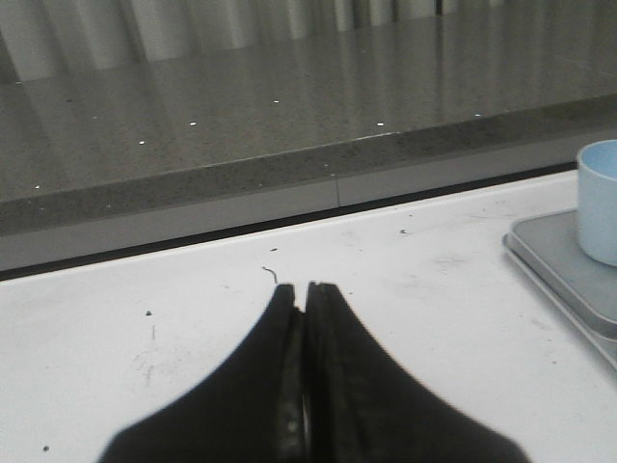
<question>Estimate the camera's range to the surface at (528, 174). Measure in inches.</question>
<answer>23.8 in.</answer>
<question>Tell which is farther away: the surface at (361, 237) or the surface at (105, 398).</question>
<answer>The surface at (361, 237).</answer>
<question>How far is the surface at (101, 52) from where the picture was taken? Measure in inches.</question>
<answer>40.2 in.</answer>
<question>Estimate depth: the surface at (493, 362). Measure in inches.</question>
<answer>14.2 in.</answer>
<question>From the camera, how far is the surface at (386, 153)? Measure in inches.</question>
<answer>21.3 in.</answer>
